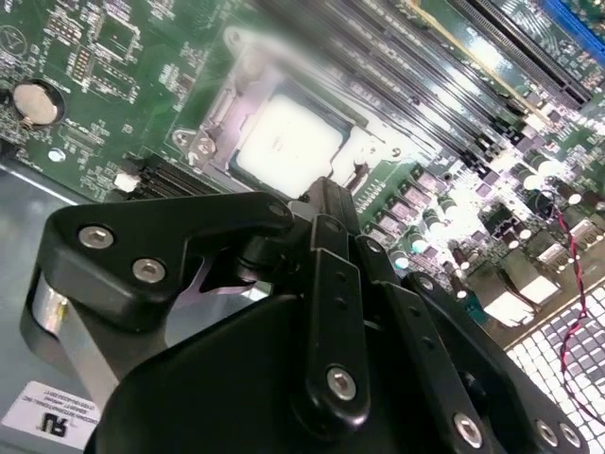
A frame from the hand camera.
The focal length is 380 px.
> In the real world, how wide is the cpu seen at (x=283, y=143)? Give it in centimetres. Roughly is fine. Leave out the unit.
4
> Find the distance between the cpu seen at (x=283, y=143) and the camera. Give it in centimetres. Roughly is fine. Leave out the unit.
18
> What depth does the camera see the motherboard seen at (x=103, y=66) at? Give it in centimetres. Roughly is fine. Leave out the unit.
18
